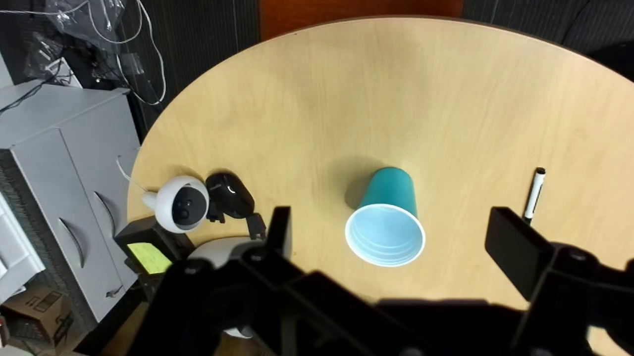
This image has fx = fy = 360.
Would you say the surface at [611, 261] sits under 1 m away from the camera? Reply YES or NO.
YES
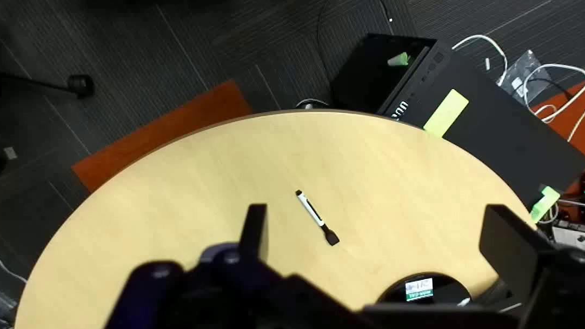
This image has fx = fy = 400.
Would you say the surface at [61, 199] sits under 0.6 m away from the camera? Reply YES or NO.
NO
